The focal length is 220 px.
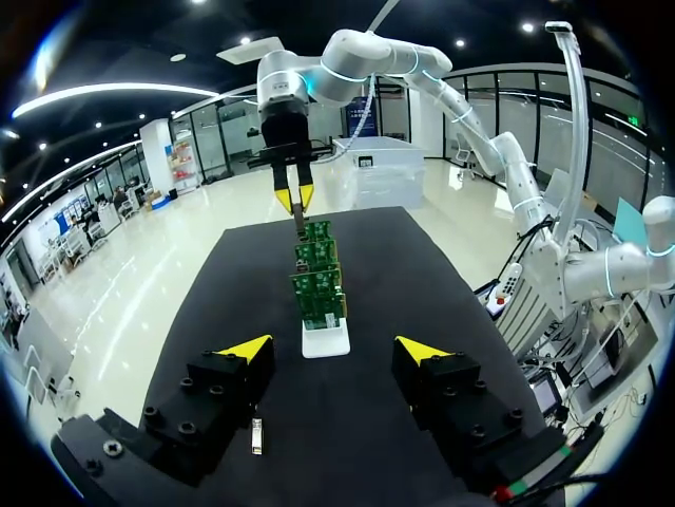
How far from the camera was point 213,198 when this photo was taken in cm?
395.2

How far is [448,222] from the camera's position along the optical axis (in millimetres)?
2395

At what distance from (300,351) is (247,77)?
18.737 feet

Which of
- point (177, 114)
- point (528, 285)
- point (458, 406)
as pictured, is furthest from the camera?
point (177, 114)

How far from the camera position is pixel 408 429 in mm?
224

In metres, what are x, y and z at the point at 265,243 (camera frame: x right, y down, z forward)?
(-0.235, -0.043, 0.672)

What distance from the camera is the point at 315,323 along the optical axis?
339mm

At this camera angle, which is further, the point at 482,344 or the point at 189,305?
the point at 189,305

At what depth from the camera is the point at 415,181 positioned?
2472 mm

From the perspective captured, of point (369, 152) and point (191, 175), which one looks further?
point (191, 175)

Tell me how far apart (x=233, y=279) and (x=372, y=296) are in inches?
13.91

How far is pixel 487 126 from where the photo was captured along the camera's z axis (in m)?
3.182

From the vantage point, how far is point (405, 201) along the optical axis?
2592 mm

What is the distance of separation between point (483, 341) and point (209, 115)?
6.516m

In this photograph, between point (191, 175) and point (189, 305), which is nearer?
point (189, 305)

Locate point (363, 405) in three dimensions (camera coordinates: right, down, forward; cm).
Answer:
(3.3, 21.1, 26.6)

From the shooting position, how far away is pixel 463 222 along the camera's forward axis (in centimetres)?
237.8

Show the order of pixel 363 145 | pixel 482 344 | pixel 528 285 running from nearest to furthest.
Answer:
1. pixel 482 344
2. pixel 528 285
3. pixel 363 145

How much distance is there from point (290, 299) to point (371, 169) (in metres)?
2.191

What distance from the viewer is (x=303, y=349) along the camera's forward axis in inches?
13.80

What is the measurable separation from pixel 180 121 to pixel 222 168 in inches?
79.42

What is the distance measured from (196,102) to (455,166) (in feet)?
23.139

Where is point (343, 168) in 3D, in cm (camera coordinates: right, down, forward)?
(4.3, -114.4, 271.5)
